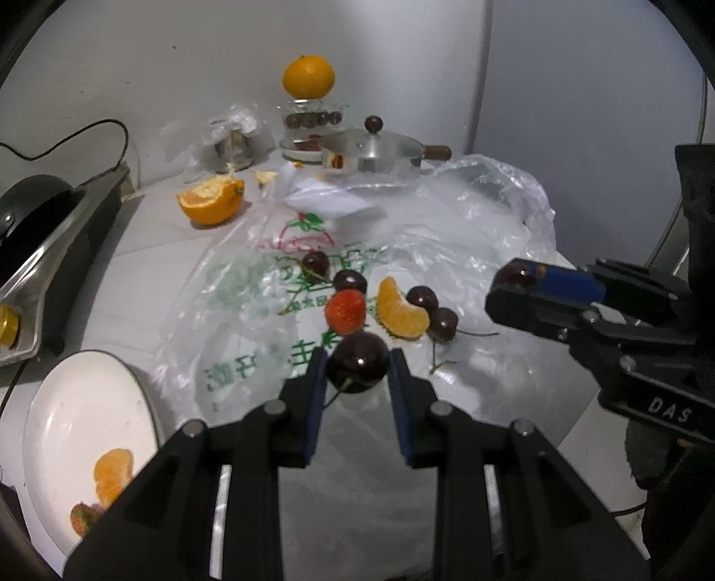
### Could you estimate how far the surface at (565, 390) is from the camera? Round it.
about 17 centimeters

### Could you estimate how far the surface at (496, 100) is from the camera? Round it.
about 43 centimeters

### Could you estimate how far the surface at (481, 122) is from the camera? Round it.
about 49 centimeters

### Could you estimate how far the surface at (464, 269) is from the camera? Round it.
about 24 centimeters

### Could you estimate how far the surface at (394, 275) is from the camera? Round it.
about 27 centimeters

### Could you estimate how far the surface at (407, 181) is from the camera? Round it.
about 21 centimeters

